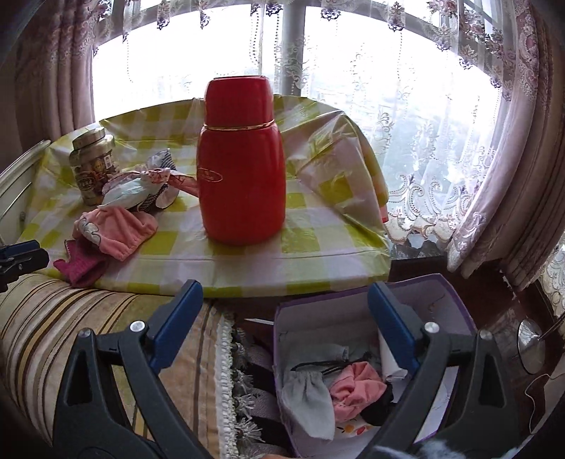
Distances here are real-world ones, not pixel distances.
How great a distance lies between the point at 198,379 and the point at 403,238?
3.444 ft

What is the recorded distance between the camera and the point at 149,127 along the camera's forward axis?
0.598 metres

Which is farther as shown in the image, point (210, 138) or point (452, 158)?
point (452, 158)

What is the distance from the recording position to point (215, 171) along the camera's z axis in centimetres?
24.9

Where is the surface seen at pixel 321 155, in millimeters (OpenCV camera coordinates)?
(72, -133, 426)

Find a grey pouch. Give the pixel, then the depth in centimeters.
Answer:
(311,395), 21.3 centimeters

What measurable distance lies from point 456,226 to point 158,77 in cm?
154.6

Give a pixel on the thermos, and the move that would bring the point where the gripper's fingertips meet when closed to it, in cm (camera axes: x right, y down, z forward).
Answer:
[242, 162], offset (-5.2, -10.5, 11.8)

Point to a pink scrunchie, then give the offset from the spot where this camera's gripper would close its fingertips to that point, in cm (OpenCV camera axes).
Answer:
(357,388), offset (9.0, 17.7, 7.6)

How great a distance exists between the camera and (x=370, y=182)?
14.43 inches

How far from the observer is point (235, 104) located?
220mm

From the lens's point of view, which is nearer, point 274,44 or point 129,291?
point 129,291

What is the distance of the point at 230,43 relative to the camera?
532 mm

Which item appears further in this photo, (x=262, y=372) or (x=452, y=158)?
(x=452, y=158)

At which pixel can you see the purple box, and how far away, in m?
(429, 300), 0.332 m

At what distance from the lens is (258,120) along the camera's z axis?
238mm

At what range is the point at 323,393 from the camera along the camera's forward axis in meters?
0.215

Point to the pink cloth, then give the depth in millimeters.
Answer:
[117,230], 264 millimeters

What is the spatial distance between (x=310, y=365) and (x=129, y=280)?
295 mm

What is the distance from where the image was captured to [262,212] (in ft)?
0.952

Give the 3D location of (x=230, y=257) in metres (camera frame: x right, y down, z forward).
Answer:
(-0.078, 0.051, 0.295)

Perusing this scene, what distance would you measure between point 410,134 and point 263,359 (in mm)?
893
